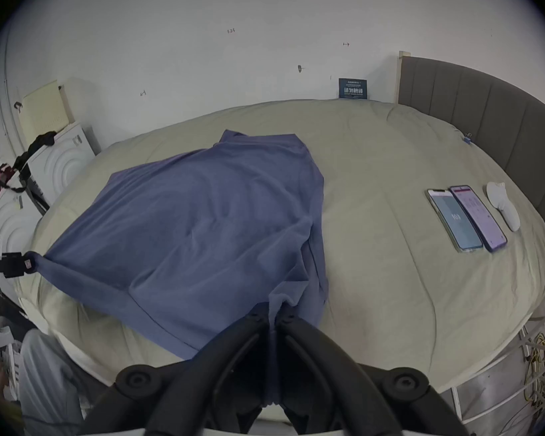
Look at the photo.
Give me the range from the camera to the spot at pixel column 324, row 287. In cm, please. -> Estimated at 19.1 cm.
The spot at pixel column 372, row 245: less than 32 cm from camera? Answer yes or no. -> yes
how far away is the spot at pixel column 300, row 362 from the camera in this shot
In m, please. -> I'd estimate 0.062 m.
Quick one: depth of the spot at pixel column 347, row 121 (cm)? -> Around 53.4 cm.
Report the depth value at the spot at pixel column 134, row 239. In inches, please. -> The depth is 10.0 in.
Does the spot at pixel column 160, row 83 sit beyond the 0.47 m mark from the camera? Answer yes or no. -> yes
